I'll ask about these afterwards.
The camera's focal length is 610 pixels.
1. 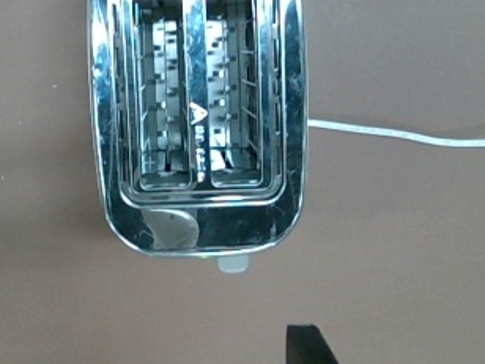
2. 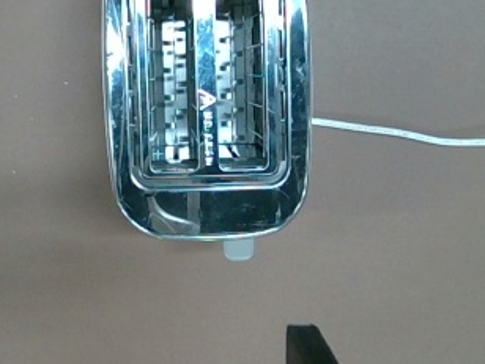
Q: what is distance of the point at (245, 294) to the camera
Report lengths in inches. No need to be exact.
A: 27 inches
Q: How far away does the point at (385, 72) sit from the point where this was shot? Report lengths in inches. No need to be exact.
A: 25 inches
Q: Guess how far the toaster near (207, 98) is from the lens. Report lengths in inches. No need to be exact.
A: 18 inches
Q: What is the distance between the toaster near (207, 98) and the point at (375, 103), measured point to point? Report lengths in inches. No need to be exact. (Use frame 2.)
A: 10 inches
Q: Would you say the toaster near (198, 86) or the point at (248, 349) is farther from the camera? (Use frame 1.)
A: the point at (248, 349)
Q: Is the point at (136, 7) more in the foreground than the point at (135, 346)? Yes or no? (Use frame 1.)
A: yes
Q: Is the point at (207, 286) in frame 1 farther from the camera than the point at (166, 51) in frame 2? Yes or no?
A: yes
